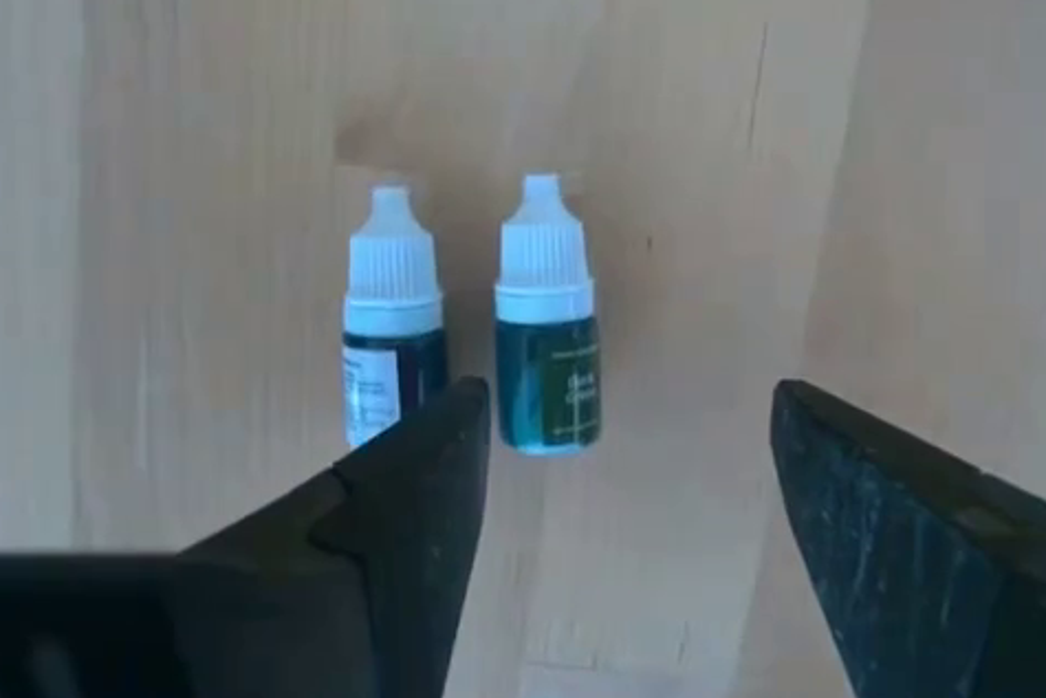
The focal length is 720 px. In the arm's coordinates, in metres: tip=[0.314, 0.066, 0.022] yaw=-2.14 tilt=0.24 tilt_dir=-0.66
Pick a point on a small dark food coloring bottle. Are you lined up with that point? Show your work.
Small dark food coloring bottle: pixel (545, 293)
Where the gripper would land: (608, 387)
Error right in the picture ≈ -0.012 m
Error up in the picture ≈ 0.019 m
Picture right, in the arm's axes = (cos(yaw), sin(yaw)) = (cos(-2.14), sin(-2.14)) = (-0.539, -0.842)
Picture up, in the arm's axes = (-sin(yaw), cos(yaw)) = (0.842, -0.539)
Move = error right × picture right + error up × picture up = -0.012 × (-0.539, -0.842) + 0.019 × (0.842, -0.539) = (0.022, 0.000) m
Target = tip + move = (0.314, 0.066) + (0.022, 0.000) = (0.336, 0.066) m
Distance to move = √(0.022² + 0.000²) = 0.022 m
Lined up (within 0.02 m)? 0.022 ≥ 0.02, so no
